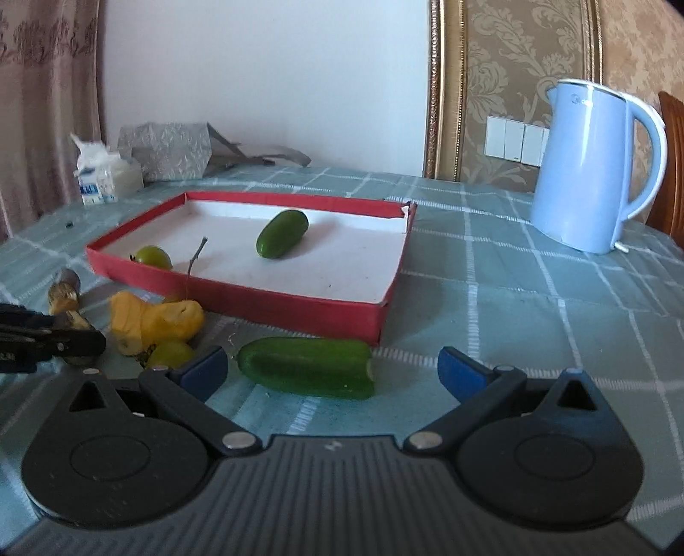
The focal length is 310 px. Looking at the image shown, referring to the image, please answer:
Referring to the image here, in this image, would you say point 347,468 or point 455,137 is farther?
point 455,137

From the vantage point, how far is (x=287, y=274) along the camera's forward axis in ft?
0.93

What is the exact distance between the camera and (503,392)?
0.235ft

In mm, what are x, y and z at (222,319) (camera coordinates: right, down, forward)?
(-83, 36, 228)

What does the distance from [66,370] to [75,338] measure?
0.134ft

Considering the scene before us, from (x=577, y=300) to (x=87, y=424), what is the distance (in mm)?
350

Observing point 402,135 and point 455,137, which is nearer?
point 455,137

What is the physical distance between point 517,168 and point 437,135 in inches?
7.71

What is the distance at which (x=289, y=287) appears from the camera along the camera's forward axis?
0.868 feet

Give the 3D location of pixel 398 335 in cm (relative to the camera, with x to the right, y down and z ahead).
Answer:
(4.6, 4.5, 21.5)

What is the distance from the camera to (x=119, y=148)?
1.803ft

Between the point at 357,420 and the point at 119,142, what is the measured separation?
0.78 m

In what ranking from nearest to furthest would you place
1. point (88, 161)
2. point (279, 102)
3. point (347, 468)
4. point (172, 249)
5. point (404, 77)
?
point (347, 468) < point (172, 249) < point (88, 161) < point (404, 77) < point (279, 102)

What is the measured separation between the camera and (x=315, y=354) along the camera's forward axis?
0.533 feet

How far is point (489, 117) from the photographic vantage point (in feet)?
1.84

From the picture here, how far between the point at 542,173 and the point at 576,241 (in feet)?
0.38

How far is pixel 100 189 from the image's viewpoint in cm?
51.1

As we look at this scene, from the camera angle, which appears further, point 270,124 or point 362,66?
point 270,124

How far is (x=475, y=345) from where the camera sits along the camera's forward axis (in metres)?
0.20

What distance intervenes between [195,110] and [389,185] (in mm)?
714

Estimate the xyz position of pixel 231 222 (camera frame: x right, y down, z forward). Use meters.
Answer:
(-0.126, -0.061, 0.386)

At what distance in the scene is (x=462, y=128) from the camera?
0.59 metres

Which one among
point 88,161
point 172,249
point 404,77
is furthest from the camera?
point 404,77
